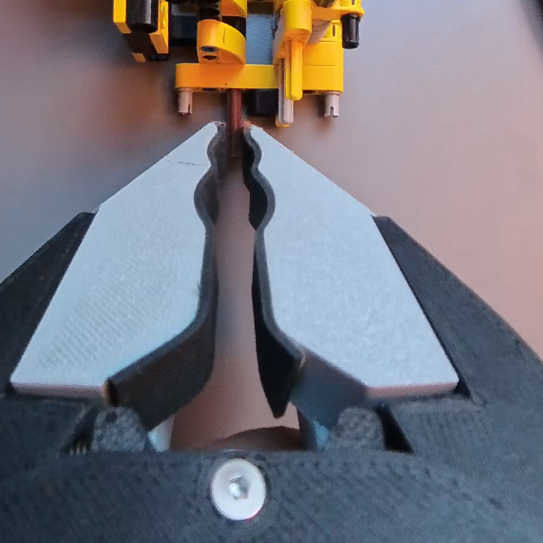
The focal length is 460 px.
The distance between the camera and the spot at 372,153 comes out to 153 millimeters.
The distance between the camera and the spot at 13,179 comes out to 145 millimeters.
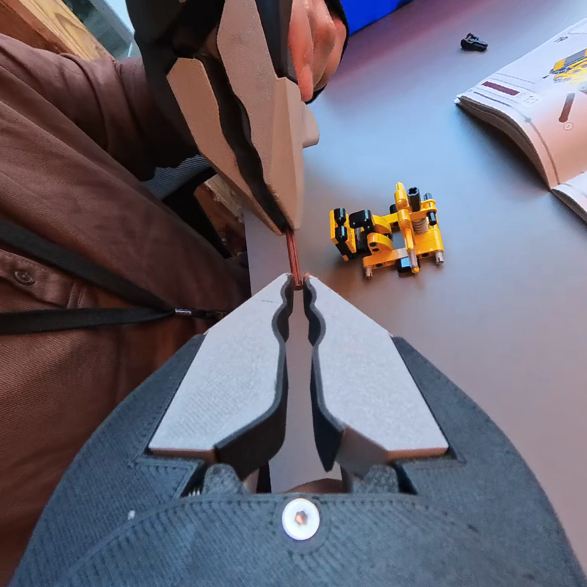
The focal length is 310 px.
The distance between the camera and the spot at 25,73 comes out to 302 millimeters.
The distance between the camera and the spot at 103,299 comes out to 260 millimeters.
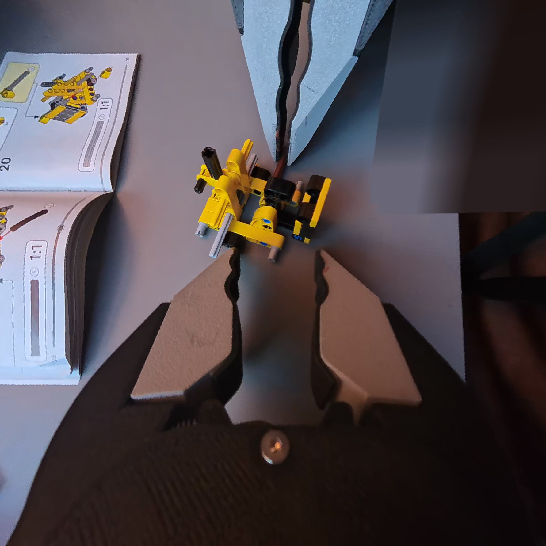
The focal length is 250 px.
The distance between the camera and the spot at 261,178 comes out to 158 millimeters.
The distance between the camera and the spot at 337,259 comes out to 155 millimeters.
